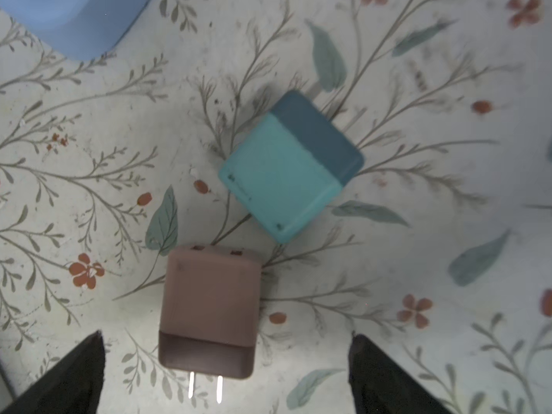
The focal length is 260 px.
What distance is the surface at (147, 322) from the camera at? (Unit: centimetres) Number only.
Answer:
12.7
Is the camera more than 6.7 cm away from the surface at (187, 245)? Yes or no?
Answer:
Yes
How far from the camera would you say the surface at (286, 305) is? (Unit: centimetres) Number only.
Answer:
13.2
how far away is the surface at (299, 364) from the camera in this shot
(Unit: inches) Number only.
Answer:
5.2
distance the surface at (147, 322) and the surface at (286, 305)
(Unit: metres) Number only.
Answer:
0.072
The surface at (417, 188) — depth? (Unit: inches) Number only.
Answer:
5.3
